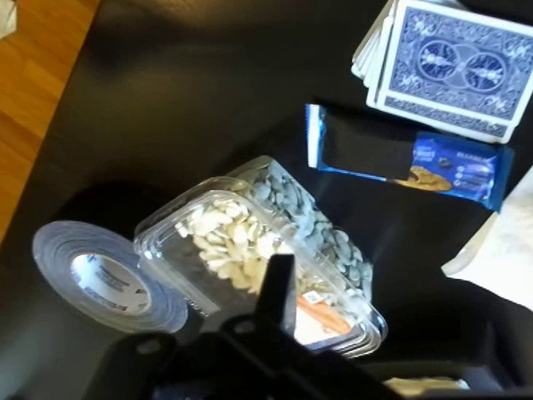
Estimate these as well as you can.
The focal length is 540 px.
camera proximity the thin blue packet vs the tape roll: The thin blue packet.
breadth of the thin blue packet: 44 millimeters.
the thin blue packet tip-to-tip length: 139 millimeters.
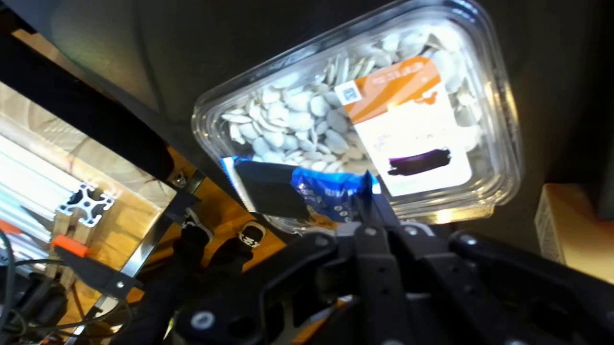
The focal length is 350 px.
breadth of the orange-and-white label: 50 millimeters.
